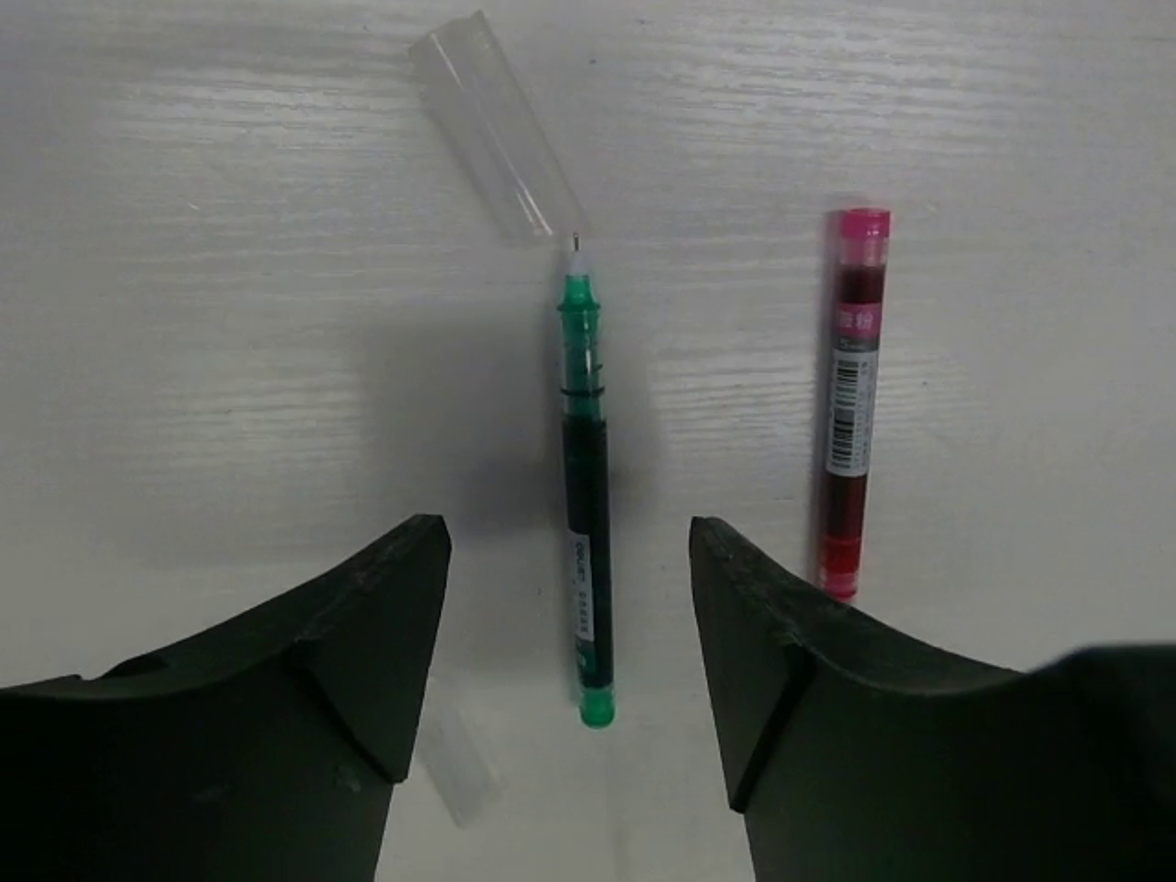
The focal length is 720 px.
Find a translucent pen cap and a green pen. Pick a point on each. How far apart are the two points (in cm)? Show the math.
Translucent pen cap: pixel (474, 100), depth: about 13.1 cm
Green pen: pixel (585, 430), depth: about 15.4 cm
Gap across the image: about 6.3 cm
Depth gap = 15.4 - 13.1 = 2.3 cm
Total distance = sqrt(gap across the image^2 + depth gap^2) = sqrt(6.3^2 + 2.3^2) = 6.7 cm
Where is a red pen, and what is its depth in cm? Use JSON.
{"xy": [859, 276], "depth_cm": 14.9}
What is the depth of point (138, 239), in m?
0.133
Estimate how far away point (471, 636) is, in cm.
17.8
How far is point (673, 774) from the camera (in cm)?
20.5
